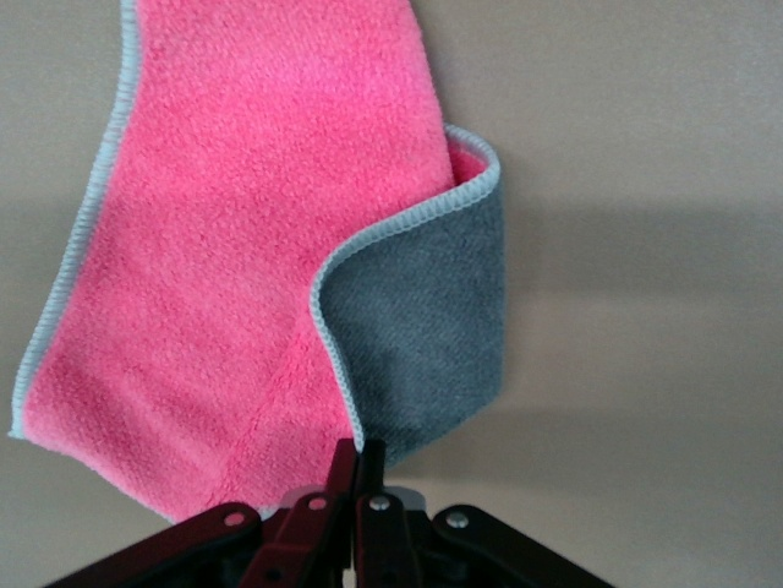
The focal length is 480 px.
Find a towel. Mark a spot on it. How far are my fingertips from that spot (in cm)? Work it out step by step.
Where the fingertips would meet: pixel (363, 468), depth ≈ 16.4 cm
Towel: pixel (257, 257), depth ≈ 16.2 cm
Forward = object depth - fingertip depth = 16.2 - 16.4 = -0.2 cm
Right of the fingertips ≈ -3.6 cm
Down from the fingertips ≈ -7.3 cm
Distance = √(forward² + right² + down²) = √((-0.2)² + (-3.6)² + (-7.3)²) = 8.1 cm
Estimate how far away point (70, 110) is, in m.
0.159
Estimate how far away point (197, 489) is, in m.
0.193
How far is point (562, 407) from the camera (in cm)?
17.3
